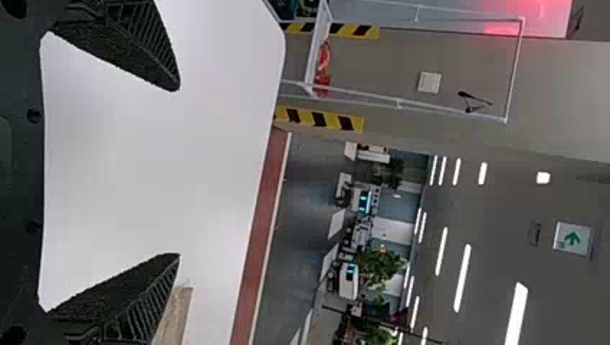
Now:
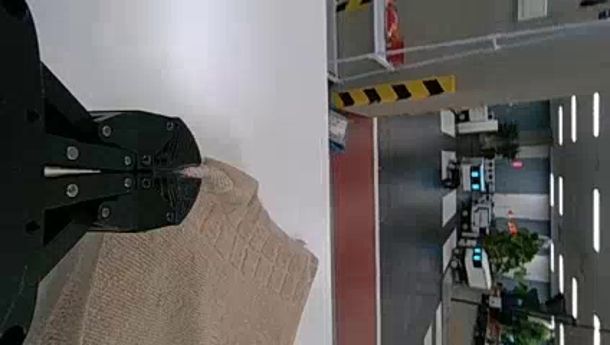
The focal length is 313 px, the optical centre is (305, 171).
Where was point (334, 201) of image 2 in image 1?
hidden
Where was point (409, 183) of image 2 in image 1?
[307, 197]
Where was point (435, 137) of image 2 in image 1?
[337, 158]
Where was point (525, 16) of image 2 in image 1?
[423, 88]
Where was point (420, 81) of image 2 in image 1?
[336, 115]
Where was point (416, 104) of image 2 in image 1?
[328, 132]
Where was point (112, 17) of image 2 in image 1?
[140, 99]
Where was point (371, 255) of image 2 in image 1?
[260, 259]
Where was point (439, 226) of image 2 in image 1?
[325, 238]
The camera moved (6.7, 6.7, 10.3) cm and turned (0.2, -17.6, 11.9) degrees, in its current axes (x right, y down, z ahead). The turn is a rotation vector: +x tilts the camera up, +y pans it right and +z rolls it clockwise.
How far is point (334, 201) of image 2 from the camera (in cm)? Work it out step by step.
Match in image 1: hidden, so can't triangulate
Depth by eye: about 235.1 cm
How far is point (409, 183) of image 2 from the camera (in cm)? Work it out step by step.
Match in image 1: (307, 197)
Lens distortion: small
With the camera's turn undone = (307, 197) rotated by (-0.2, 17.6, -11.9) degrees = (412, 188)
Parallax in y = 188 - 183 = 5 px, too small to triangulate
Depth by eye: about 401.3 cm
